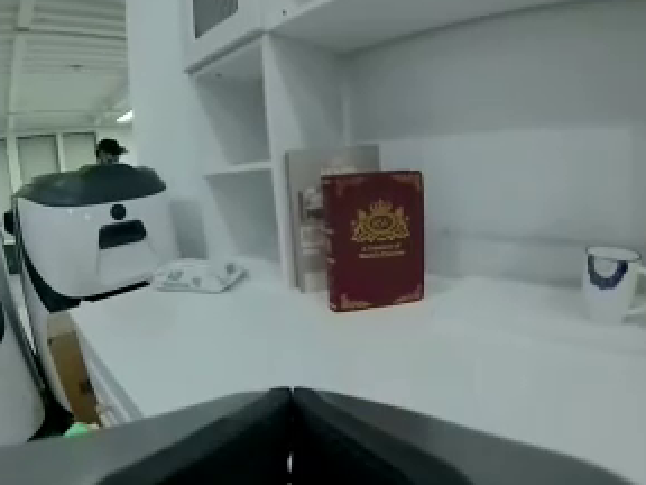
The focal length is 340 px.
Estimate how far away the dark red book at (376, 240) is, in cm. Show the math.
Physical span: about 16.2 cm
Edges: (325, 242), (422, 239)
Apparent span = sqrt((422 - 325)^2 + (242 - 239)^2) = 97 px
Distance from the camera = focal length * physical span / apparent span = 340 * 16.2 / 97 = 56.8 cm
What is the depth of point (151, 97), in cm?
161.7
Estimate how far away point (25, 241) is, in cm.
99.9
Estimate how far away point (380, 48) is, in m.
0.70
